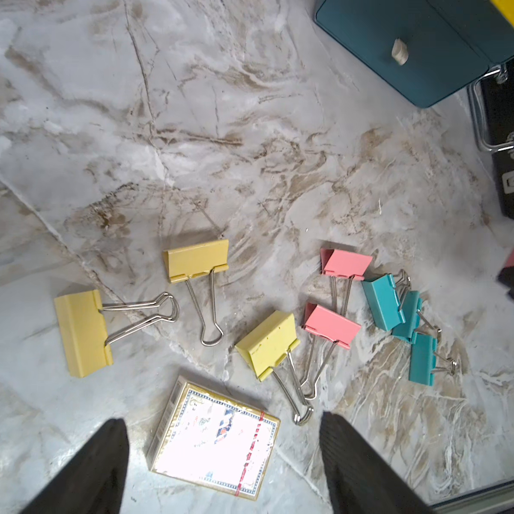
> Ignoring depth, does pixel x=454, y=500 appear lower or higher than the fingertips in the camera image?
Lower.
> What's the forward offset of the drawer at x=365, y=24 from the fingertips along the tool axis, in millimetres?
313 millimetres.
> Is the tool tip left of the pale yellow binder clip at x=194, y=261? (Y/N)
N.
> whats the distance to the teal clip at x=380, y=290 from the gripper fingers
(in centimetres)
25.6 centimetres.
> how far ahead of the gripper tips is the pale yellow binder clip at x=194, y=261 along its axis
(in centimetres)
14.2 centimetres.
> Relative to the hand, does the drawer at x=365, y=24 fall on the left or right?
Right.
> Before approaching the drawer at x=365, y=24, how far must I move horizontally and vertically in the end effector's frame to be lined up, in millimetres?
148 millimetres right, then 164 millimetres up.
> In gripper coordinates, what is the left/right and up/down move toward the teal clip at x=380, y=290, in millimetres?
159 millimetres right, then 65 millimetres down.
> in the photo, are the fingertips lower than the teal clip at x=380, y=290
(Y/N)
Y.
